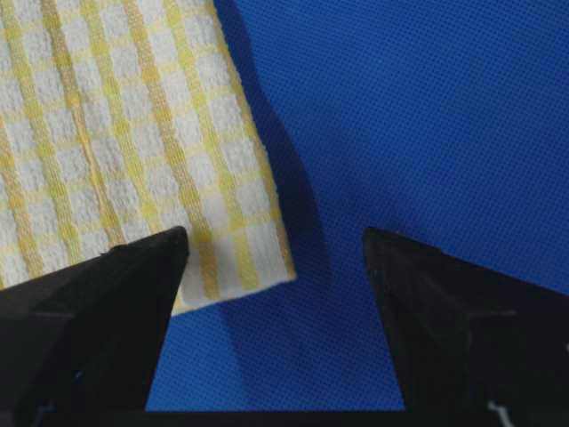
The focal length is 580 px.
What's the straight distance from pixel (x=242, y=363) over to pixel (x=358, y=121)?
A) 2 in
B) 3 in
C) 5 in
B
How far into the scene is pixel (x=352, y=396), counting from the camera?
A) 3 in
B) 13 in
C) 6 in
C
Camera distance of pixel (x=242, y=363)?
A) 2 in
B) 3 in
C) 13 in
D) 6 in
D
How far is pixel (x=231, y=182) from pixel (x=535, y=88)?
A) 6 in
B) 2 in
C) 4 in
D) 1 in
C
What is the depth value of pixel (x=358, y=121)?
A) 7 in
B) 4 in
A
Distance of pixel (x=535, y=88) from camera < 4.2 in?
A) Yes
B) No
B
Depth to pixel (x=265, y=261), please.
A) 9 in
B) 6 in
B
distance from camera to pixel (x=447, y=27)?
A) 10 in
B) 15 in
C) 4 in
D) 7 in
D
